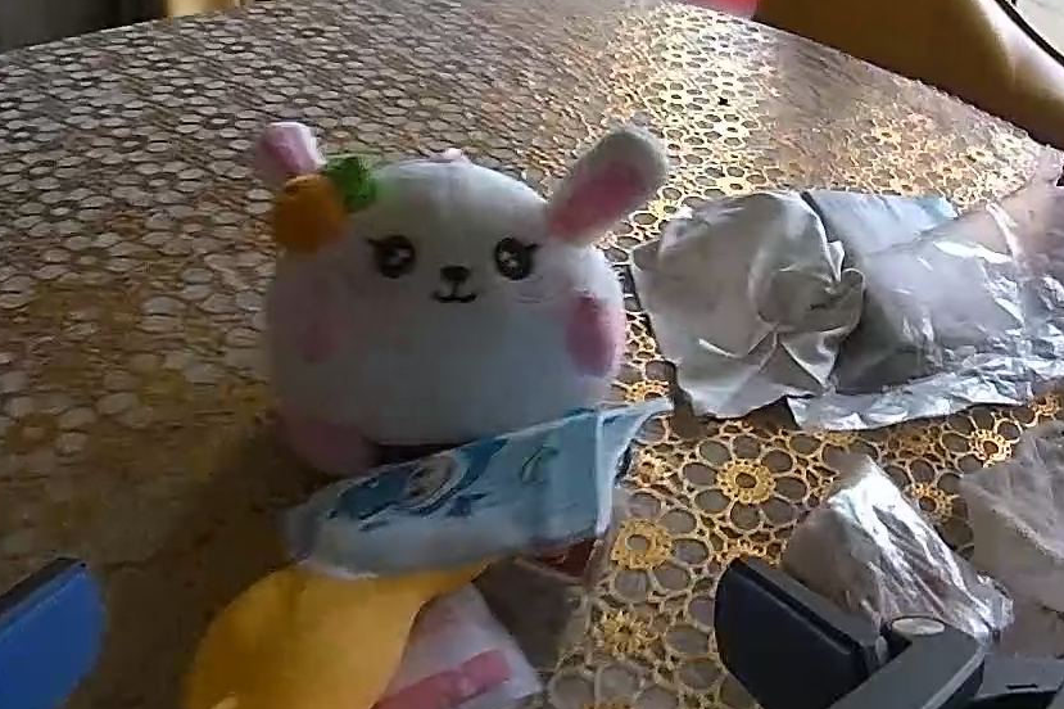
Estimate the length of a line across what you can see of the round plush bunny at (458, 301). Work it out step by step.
True size ≈ 10.2 cm
Edge pixels: (267, 298), (621, 305)
Size in pixels = √((621 − 267)² + (305 − 298)²) = 354 px
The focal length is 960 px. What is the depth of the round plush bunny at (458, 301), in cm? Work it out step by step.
Depth = focal length × true size / size in pixels = 960 × 10.2 / 354 = 27.7 cm
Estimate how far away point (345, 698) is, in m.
0.217
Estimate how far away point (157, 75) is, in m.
0.545
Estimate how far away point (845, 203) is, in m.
0.408
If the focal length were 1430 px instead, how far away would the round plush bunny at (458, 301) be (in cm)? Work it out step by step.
Depth = focal length × true size / size in pixels = 1430 × 10.2 / 354 = 41.2 cm
